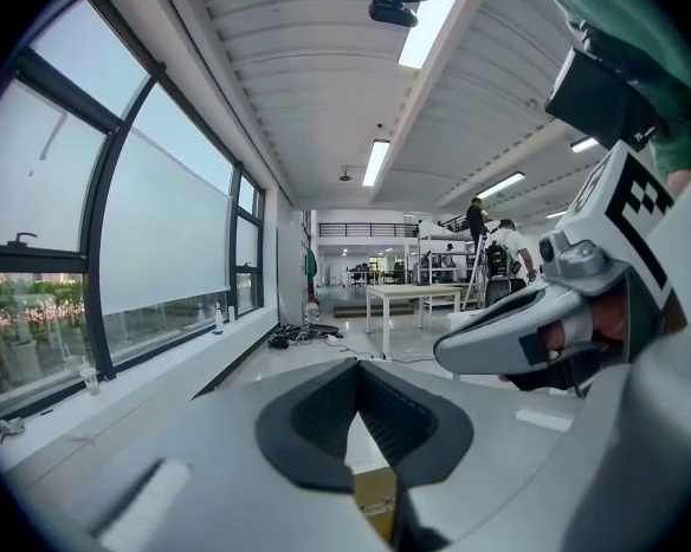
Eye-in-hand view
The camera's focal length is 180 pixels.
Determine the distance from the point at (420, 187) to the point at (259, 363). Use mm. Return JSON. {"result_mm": 4423}
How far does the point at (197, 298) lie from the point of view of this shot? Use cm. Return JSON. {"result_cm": 158.1}
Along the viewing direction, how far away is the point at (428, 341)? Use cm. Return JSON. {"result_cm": 233.7}
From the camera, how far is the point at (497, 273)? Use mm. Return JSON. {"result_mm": 1627}
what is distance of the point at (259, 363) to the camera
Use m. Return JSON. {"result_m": 1.792}
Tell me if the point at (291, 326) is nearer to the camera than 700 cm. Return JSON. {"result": true}
